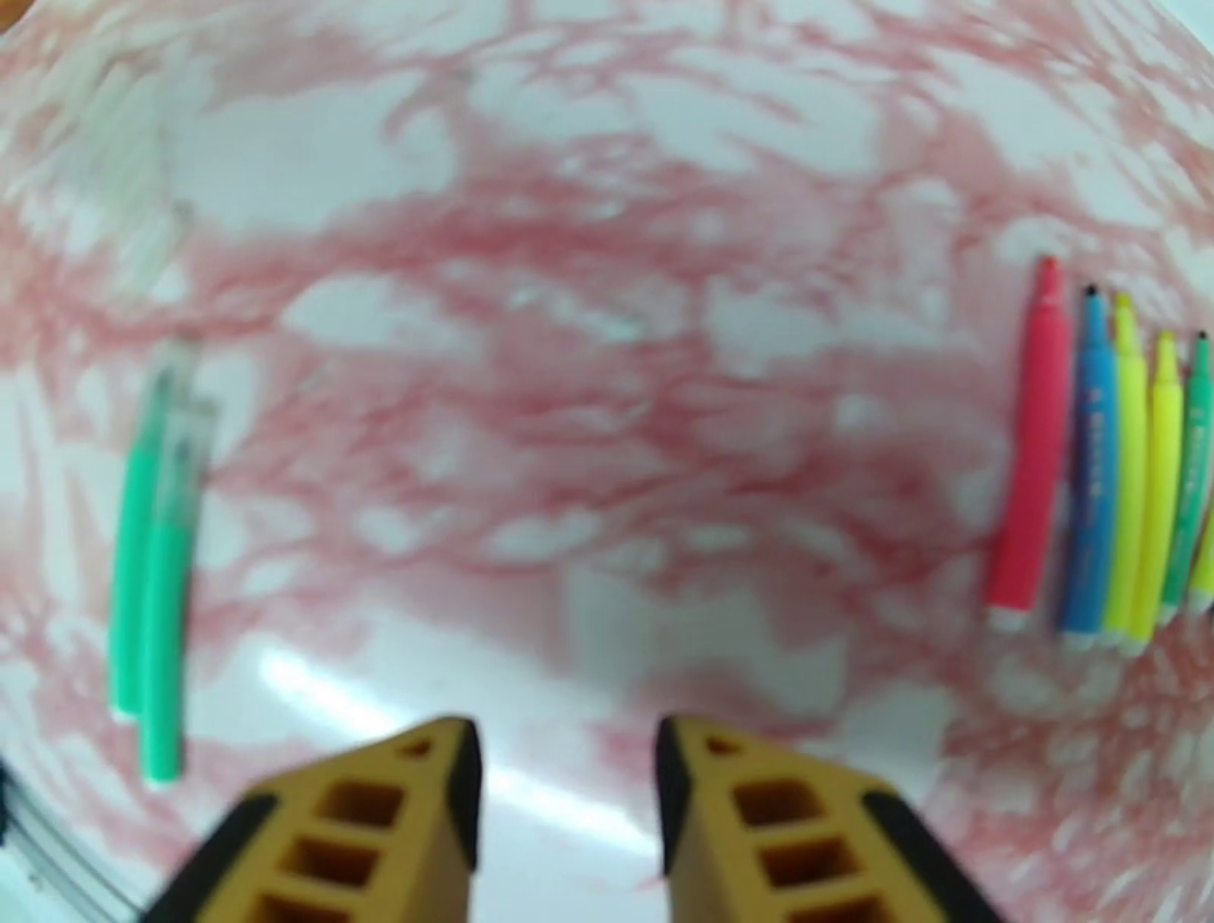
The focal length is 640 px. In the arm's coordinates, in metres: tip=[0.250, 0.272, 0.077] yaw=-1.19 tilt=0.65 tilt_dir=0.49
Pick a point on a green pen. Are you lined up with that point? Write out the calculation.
Green pen: at (175, 360)
Spot straight below the gripper: (607, 667)
Error right in the image ≈ -0.144 m
Error up in the image ≈ 0.092 m
Image right, in the arm's axes = (cos(yaw), sin(yaw)) = (cos(-1.19), sin(-1.19)) = (0.372, -0.928)
Image up, in the arm's axes = (-sin(yaw), cos(yaw)) = (0.928, 0.372)
Move = error right * image right + error up * image up = -0.144 * (0.372, -0.928) + 0.092 * (0.928, 0.372) = (0.032, 0.168) m
Goal = tip + move = (0.250, 0.272) + (0.032, 0.168) = (0.282, 0.440) m
Length of the move = sqrt(0.032^2 + 0.168^2) = 0.171 m
Lined up (within 0.02 m)? 0.171 >= 0.02, so no
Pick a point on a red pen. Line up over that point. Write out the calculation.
Red pen: at (1043, 412)
Spot straight below the gripper: (607, 667)
Error right in the image ≈ 0.138 m
Error up in the image ≈ 0.064 m
Image right, in the arm's axes = (cos(yaw), sin(yaw)) = (cos(-1.19), sin(-1.19)) = (0.372, -0.928)
Image up, in the arm's axes = (-sin(yaw), cos(yaw)) = (0.928, 0.372)
Move = error right * image right + error up * image up = 0.138 * (0.372, -0.928) + 0.064 * (0.928, 0.372) = (0.111, -0.104) m
Goal = tip + move = (0.250, 0.272) + (0.111, -0.104) = (0.361, 0.168) m
Length of the move = sqrt(0.111^2 + (-0.104)^2) = 0.152 m
Lined up to begin with (within 0.02 m)? 0.152 >= 0.02, so no
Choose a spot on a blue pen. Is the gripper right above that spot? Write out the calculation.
Blue pen: at (1093, 513)
Spot straight below the gripper: (607, 667)
Error right in the image ≈ 0.157 m
Error up in the image ≈ 0.032 m
Image right, in the arm's axes = (cos(yaw), sin(yaw)) = (cos(-1.19), sin(-1.19)) = (0.372, -0.928)
Image up, in the arm's axes = (-sin(yaw), cos(yaw)) = (0.928, 0.372)
Move = error right * image right + error up * image up = 0.157 * (0.372, -0.928) + 0.032 * (0.928, 0.372) = (0.088, -0.134) m
Goal = tip + move = (0.250, 0.272) + (0.088, -0.134) = (0.338, 0.138) m
Length of the move = sqrt(0.088^2 + (-0.134)^2) = 0.160 m
Lined up (within 0.02 m)? 0.160 >= 0.02, so no
